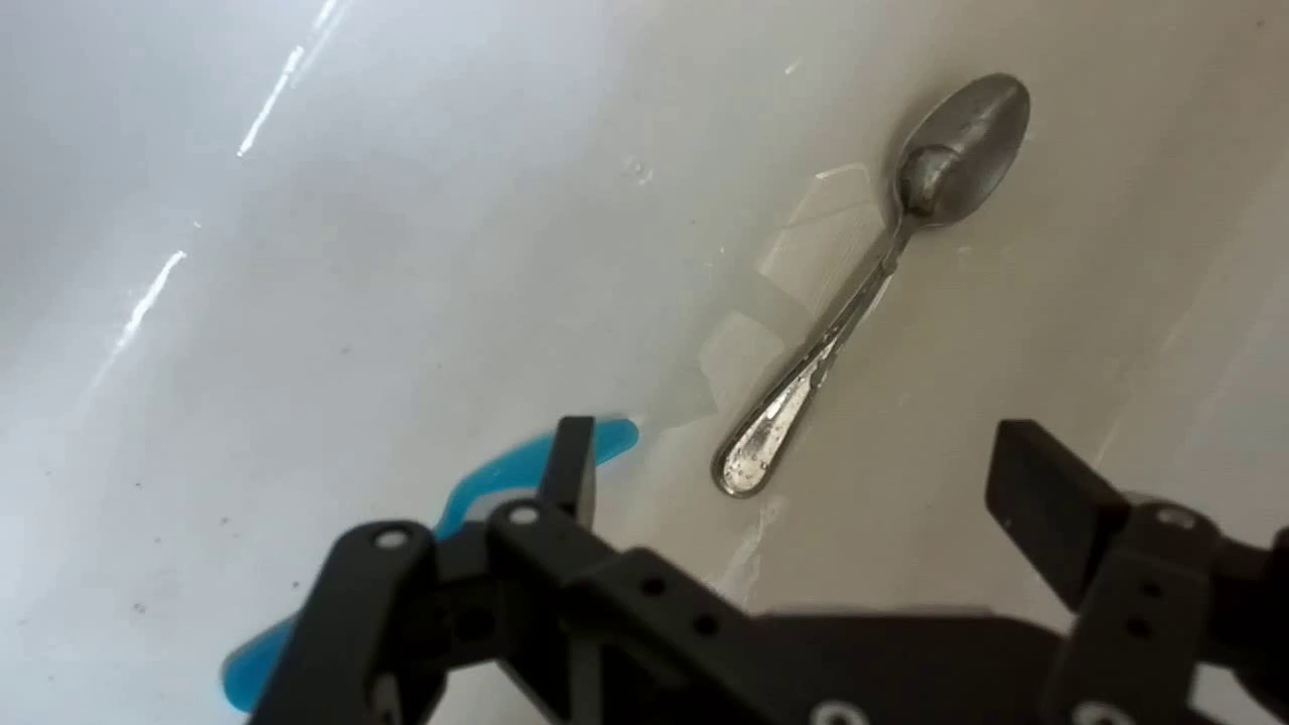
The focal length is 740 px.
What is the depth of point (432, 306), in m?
0.271
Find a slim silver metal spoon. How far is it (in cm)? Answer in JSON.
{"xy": [856, 306], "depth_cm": 30.2}
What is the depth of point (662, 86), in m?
0.281
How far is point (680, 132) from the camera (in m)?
0.284
